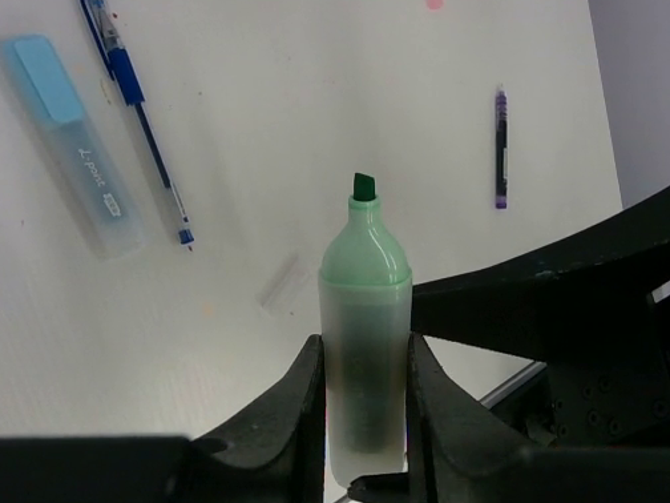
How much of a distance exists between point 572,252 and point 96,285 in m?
0.25

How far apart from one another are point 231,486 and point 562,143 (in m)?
0.61

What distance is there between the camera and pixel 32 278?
0.908 ft

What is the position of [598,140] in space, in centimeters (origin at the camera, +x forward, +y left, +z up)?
(62.7, -32.6, 13.8)

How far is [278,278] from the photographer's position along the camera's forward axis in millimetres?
359

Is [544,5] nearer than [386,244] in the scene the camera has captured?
No

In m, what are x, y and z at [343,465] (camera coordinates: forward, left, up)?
(0.156, -0.003, -0.065)

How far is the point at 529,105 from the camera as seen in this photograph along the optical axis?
1.780 feet

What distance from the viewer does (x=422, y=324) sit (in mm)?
176

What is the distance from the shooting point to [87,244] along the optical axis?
29.3 cm

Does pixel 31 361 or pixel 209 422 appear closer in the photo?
pixel 31 361

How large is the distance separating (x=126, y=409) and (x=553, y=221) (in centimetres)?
45.9

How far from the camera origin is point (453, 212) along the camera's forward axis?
46.5 centimetres

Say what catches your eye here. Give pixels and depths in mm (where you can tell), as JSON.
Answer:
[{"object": "light blue highlighter", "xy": [68, 145], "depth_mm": 282}, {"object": "blue pen", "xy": [138, 112], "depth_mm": 308}, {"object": "purple pen", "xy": [501, 145], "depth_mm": 503}, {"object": "green marker", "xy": [364, 278], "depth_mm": 124}, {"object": "small see-through tube", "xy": [282, 281]}]

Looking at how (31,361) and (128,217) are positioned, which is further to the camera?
(128,217)

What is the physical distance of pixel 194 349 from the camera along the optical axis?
0.32 metres

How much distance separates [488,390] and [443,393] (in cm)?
41.8

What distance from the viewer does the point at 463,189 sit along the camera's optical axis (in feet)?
1.55
